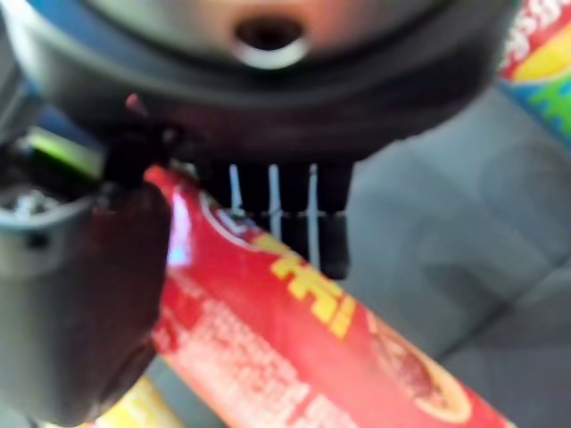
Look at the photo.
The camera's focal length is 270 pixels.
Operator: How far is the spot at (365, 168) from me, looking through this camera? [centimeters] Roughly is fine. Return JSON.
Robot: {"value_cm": 27}
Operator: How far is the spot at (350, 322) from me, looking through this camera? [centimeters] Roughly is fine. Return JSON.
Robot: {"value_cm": 8}
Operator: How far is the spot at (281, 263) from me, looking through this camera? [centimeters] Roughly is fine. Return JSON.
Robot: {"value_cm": 9}
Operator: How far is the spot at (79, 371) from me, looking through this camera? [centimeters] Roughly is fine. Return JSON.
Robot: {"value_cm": 6}
